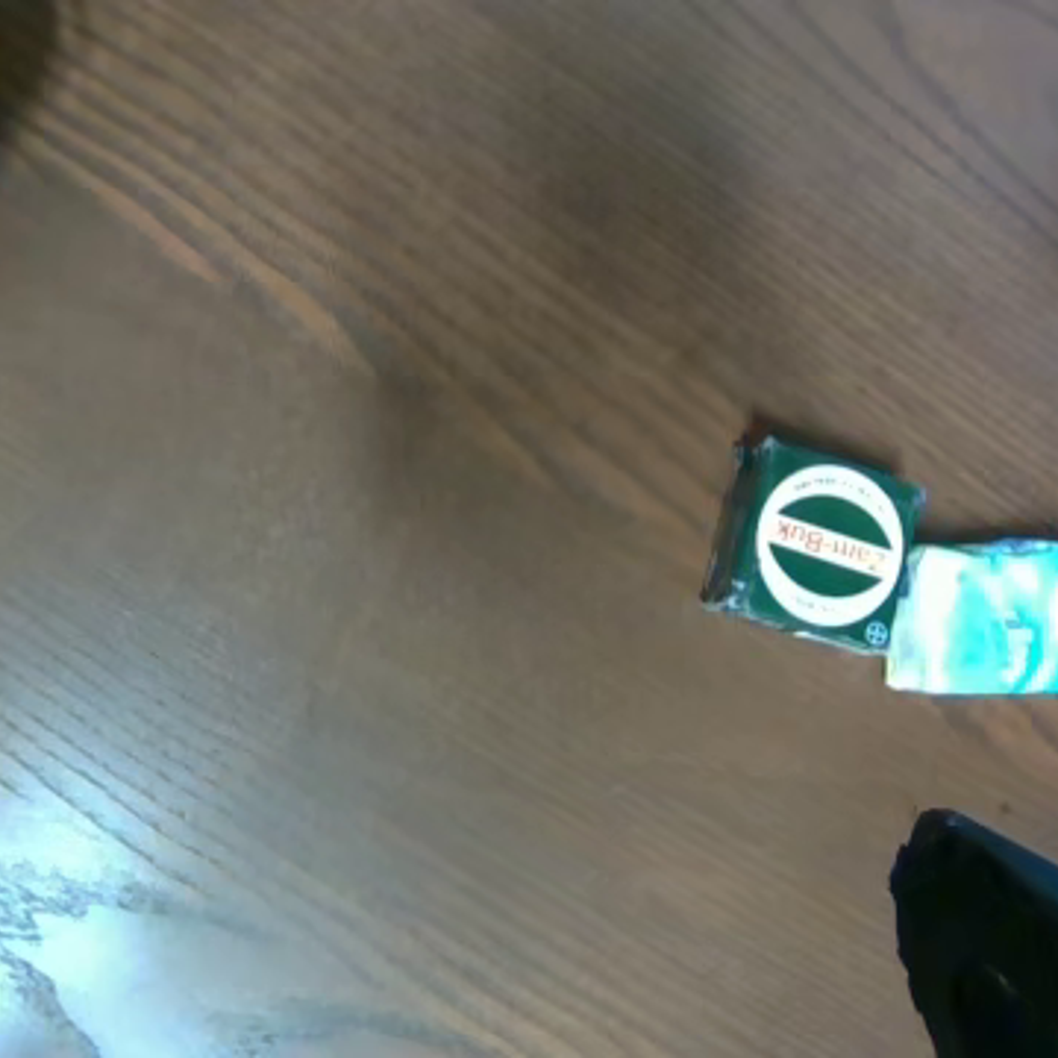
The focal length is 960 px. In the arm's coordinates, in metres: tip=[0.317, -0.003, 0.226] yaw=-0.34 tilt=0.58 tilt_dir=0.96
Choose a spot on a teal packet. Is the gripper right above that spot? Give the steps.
Teal packet: at (997, 633)
Going straight down, the gripper lands at: (302, 698)
Offset right in the image ≈ 0.239 m
Offset up in the image ≈ 0.025 m
Image right, in the arm's axes = (cos(yaw), sin(yaw)) = (cos(-0.34), sin(-0.34)) = (0.943, -0.333)
Image up, in the arm's axes = (-sin(yaw), cos(yaw)) = (0.333, 0.943)
Move = offset right × image right + offset up × image up = 0.239 × (0.943, -0.333) + 0.025 × (0.333, 0.943) = (0.234, -0.056) m
Goal = tip + move = (0.317, -0.003) + (0.234, -0.056) = (0.551, -0.059) m
Length of the move = √(0.234² + (-0.056)²) = 0.241 m
Lined up (within 0.02 m)? 0.241 ≥ 0.02, so no
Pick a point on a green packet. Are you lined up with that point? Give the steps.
Green packet: at (821, 512)
Going straight down, the gripper lands at: (302, 698)
Offset right in the image ≈ 0.176 m
Offset up in the image ≈ 0.066 m
Image right, in the arm's axes = (cos(yaw), sin(yaw)) = (cos(-0.34), sin(-0.34)) = (0.943, -0.333)
Image up, in the arm's axes = (-sin(yaw), cos(yaw)) = (0.333, 0.943)
Move = offset right × image right + offset up × image up = 0.176 × (0.943, -0.333) + 0.066 × (0.333, 0.943) = (0.188, 0.004) m
Goal = tip + move = (0.317, -0.003) + (0.188, 0.004) = (0.505, 0.001) m
Length of the move = √(0.188² + 0.004²) = 0.188 m
Lined up (within 0.02 m)? 0.188 ≥ 0.02, so no
